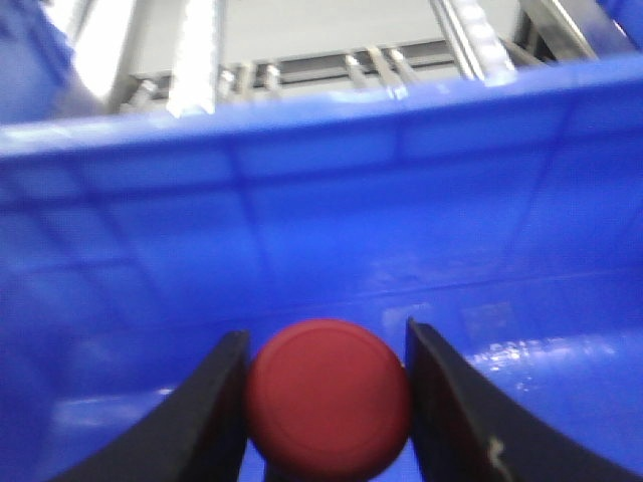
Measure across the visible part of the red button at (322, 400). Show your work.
True size ≈ 3.3 cm
Endpoints: (246, 400), (409, 400)
Apparent size = 409 - 246 = 163 px
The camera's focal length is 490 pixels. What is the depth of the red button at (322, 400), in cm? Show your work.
Distance = focal length × true size / apparent size = 490 × 3.3 / 163 = 9.9 cm
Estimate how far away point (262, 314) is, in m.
0.320
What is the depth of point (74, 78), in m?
0.486
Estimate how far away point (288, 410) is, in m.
0.096
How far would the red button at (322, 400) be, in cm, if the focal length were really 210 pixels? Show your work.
Distance = focal length × true size / apparent size = 210 × 3.3 / 163 = 4.3 cm
